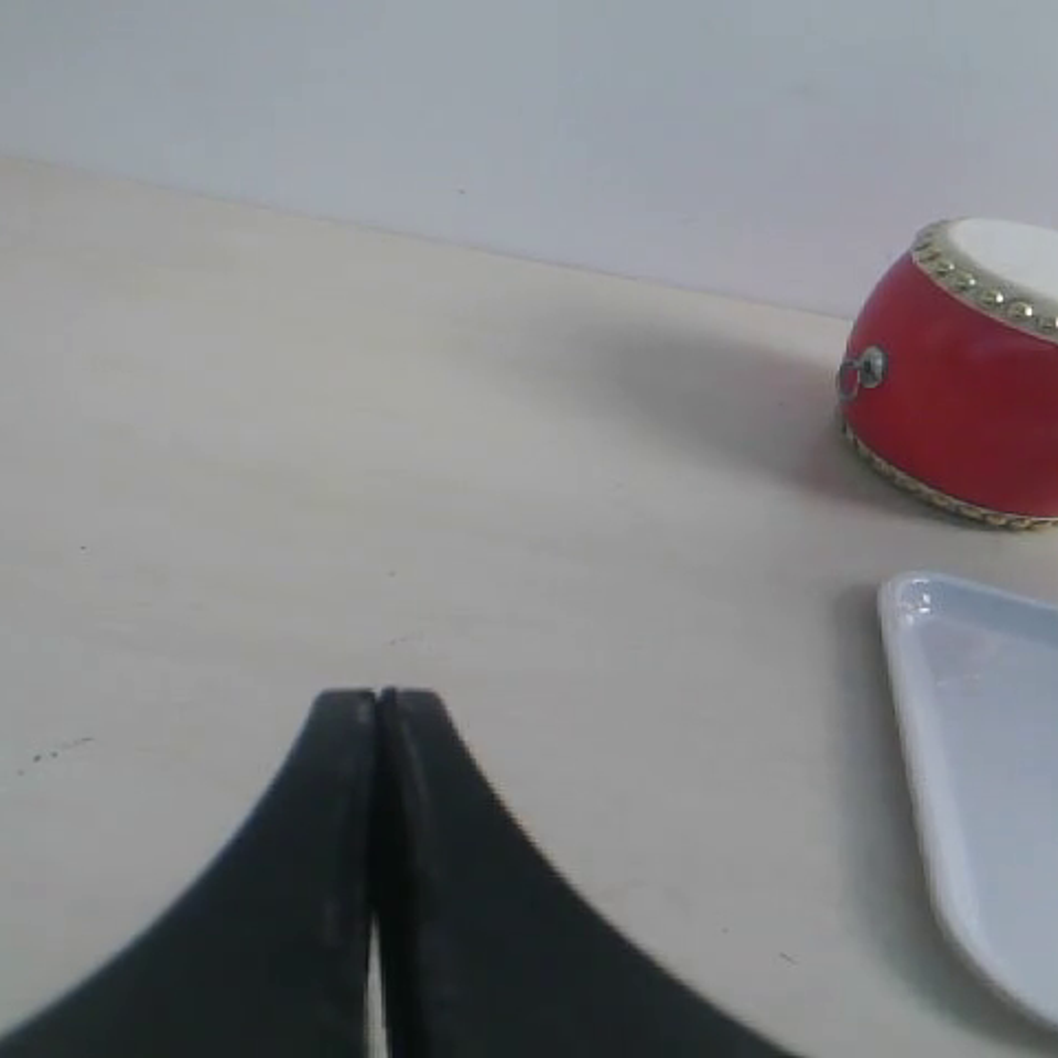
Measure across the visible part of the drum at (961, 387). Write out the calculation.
Physical size ~ 13.6 cm
Endpoints: (961, 221), (961, 514)
Size in the image = 514 - 221 = 293 px
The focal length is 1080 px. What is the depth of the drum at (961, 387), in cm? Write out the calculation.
Depth = focal length * physical size / size in the image = 1080 * 13.6 / 293 = 50.1 cm
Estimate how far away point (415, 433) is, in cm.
49.4
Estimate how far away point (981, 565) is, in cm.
47.5
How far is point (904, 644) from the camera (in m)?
0.410
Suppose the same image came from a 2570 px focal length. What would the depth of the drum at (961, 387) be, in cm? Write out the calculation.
Depth = focal length * physical size / size in the image = 2570 * 13.6 / 293 = 119.3 cm
